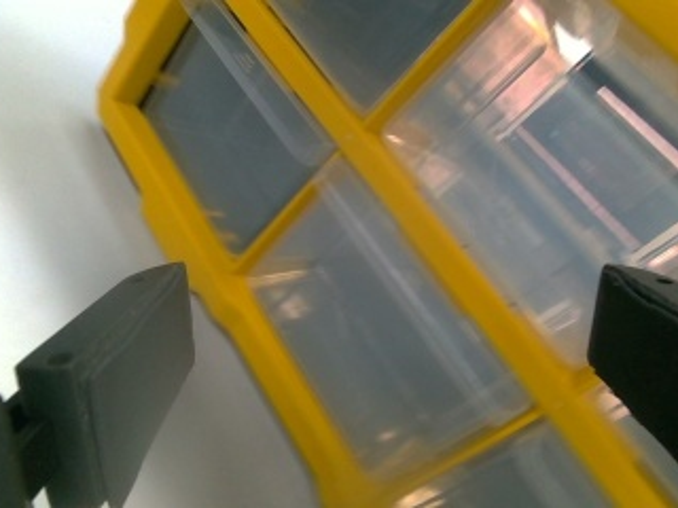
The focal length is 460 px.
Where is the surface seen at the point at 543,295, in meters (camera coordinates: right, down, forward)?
(0.070, 0.014, 0.156)

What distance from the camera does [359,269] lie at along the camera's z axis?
0.193 m

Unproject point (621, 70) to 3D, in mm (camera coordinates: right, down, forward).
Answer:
(88, -57, 141)

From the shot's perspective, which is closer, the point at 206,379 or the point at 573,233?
the point at 573,233

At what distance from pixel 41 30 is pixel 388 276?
27.8 centimetres

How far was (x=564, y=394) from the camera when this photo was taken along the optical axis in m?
0.147

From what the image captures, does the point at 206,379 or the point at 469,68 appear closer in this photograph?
the point at 469,68

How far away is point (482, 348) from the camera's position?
0.531 feet

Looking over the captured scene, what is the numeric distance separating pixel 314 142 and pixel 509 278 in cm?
9.3

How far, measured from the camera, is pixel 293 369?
20.9cm

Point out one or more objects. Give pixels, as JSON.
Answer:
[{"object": "clear plastic drawer fronts", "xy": [388, 341]}]

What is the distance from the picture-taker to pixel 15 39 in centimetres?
26.9

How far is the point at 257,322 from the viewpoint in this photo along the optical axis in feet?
0.704

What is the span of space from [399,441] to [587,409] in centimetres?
7.4

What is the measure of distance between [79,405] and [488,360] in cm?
13.4

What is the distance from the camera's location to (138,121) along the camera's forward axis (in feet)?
0.832

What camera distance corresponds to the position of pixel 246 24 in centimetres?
20.6

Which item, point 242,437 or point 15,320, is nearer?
point 15,320
